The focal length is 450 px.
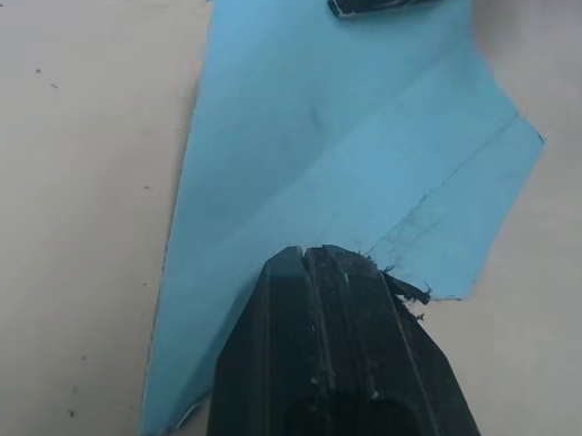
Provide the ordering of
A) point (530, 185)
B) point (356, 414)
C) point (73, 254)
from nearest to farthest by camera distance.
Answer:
point (356, 414) → point (73, 254) → point (530, 185)

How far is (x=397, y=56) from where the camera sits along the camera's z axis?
0.134 meters

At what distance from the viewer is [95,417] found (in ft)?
0.257

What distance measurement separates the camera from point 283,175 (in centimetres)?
10.6

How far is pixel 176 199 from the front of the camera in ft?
0.325

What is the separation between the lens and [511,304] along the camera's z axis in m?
0.110

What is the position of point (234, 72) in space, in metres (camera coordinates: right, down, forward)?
(-0.015, -0.038, 0.115)

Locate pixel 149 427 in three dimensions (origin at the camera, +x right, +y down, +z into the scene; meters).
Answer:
(-0.025, 0.037, 0.078)

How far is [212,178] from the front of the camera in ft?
0.332

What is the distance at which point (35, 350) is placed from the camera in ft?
0.270

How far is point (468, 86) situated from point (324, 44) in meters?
0.049

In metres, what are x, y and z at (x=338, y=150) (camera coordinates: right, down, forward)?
(0.012, -0.017, 0.115)

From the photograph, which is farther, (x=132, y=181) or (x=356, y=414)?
(x=132, y=181)

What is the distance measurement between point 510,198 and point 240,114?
0.254 feet

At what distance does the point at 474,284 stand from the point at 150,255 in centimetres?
7.6

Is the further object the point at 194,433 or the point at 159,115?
the point at 159,115

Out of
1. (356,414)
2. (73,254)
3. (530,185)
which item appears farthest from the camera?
(530,185)

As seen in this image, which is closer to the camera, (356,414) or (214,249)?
(356,414)

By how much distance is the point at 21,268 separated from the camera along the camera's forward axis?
0.090 m

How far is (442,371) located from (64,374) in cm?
6.7

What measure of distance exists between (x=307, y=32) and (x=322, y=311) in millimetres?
89

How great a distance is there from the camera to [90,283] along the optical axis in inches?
3.53
